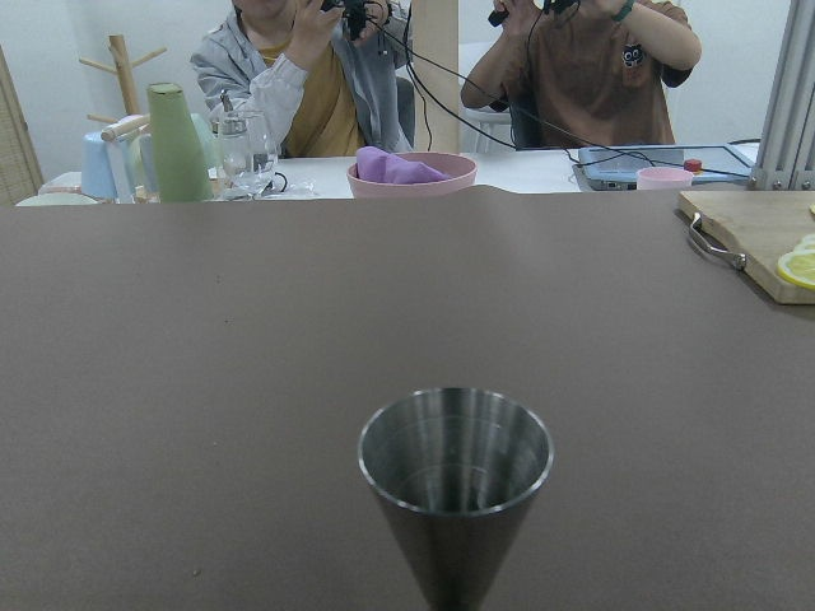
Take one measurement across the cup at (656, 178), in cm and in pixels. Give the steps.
Real span ≈ 7.4 cm
Opposite edges: (637, 178), (692, 178)
Span in the image = 692 - 637 = 55 px
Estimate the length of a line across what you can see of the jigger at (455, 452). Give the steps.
Real span ≈ 4.6 cm
Opposite edges: (424, 391), (505, 552)
Span in the image = sqrt((505 - 424)^2 + (552 - 391)^2) = 180 px
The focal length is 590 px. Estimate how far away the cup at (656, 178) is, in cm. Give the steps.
Depth = focal length * real span / span in the image = 590 * 7.4 / 55 = 79.4 cm
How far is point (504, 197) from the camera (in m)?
0.700
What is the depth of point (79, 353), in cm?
42.2
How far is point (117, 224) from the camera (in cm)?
67.6
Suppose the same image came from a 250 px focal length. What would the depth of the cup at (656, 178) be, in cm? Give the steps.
Depth = focal length * real span / span in the image = 250 * 7.4 / 55 = 33.6 cm
